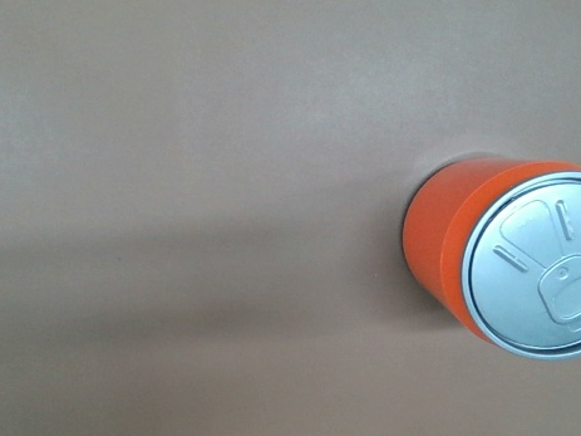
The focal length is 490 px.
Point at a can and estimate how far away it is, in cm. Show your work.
Pixel: (537, 253)
Edges: (488, 341), (569, 164)
Span in the image = sqrt((569 - 488)^2 + (341 - 164)^2) = 195 px
Physical span: about 16.2 cm
Distance = focal length * physical span / span in the image = 490 * 16.2 / 195 = 40.7 cm
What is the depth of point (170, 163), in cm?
59.5
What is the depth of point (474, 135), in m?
0.575
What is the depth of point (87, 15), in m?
0.557
